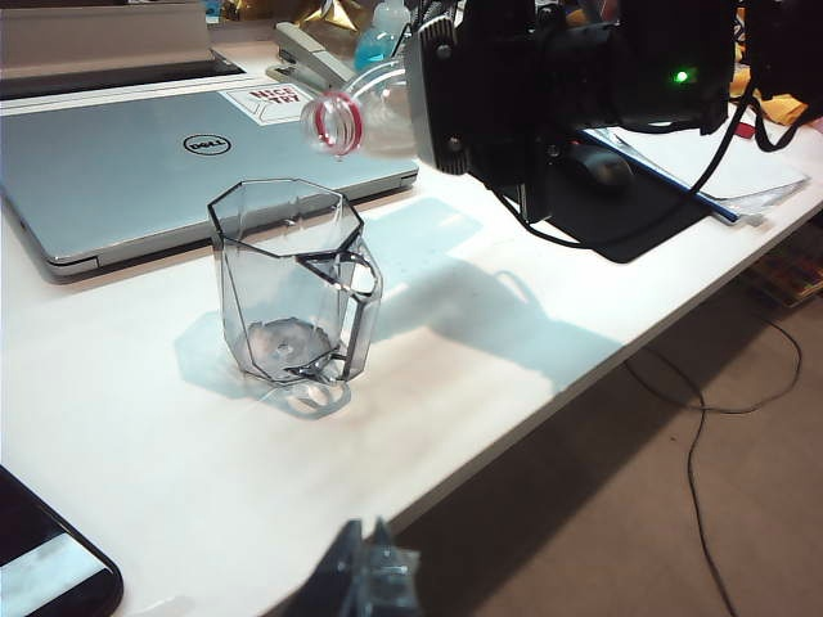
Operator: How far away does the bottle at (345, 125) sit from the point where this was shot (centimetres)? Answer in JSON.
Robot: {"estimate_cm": 33.3}
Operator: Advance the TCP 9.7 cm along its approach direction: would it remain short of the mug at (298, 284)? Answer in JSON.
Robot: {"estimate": true}
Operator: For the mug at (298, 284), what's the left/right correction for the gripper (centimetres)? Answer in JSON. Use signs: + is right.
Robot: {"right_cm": -5.7}
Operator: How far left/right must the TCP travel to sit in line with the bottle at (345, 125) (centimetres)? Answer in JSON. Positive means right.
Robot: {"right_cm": -3.7}
